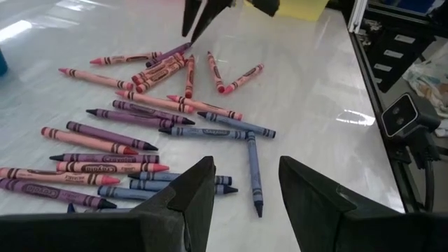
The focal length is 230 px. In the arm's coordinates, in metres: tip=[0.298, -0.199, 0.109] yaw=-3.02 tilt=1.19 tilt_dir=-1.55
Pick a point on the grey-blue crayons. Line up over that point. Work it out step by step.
Grey-blue crayons: pixel (253, 164)
Where the gripper would land: (210, 241)
Error right in the picture ≈ 0.037 m
Error up in the picture ≈ 0.071 m
Picture right, in the arm's axes = (cos(yaw), sin(yaw)) = (cos(-3.02), sin(-3.02)) = (-0.993, -0.121)
Picture up, in the arm's axes = (-sin(yaw), cos(yaw)) = (0.121, -0.993)
Move = error right × picture right + error up × picture up = 0.037 × (-0.993, -0.121) + 0.071 × (0.121, -0.993) = (-0.028, -0.075) m
Target = tip + move = (0.298, -0.199) + (-0.028, -0.075) = (0.270, -0.274) m
Distance to move = √((-0.028)² + (-0.075)²) = 0.080 m
Lined up already (within 0.02 m)? 0.080 ≥ 0.02, so no
